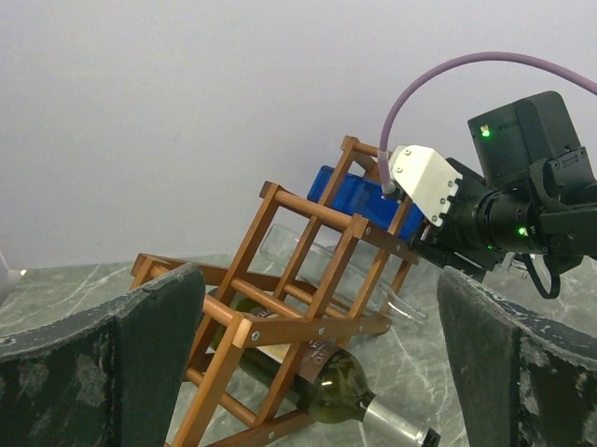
Need the farther of the surface at (x=363, y=115) and the surface at (x=511, y=131) from the camera. surface at (x=363, y=115)
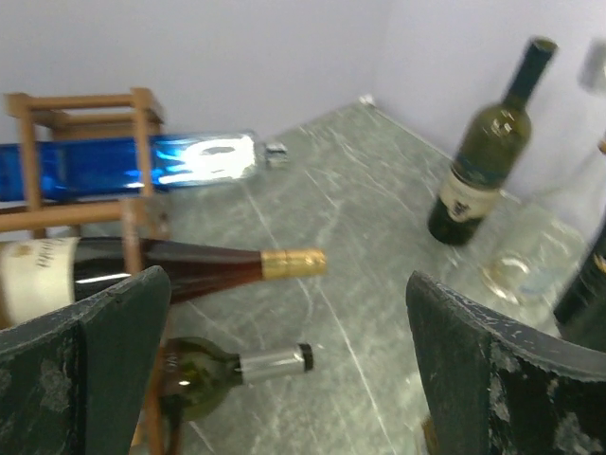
Need the farther of the surface at (x=145, y=380) and the surface at (x=158, y=195) from the camera. surface at (x=158, y=195)
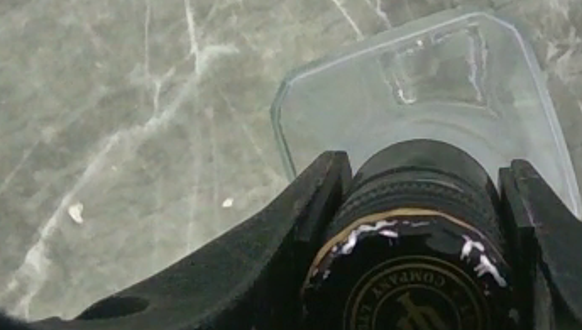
Need the farther of the surface at (x=459, y=48) and the surface at (x=254, y=242) from the camera. surface at (x=459, y=48)
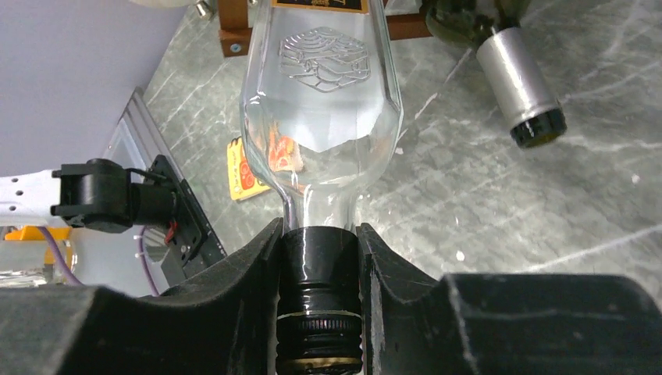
Need the farther of the surface at (x=411, y=206) and the surface at (x=232, y=53) from the camera. surface at (x=411, y=206)
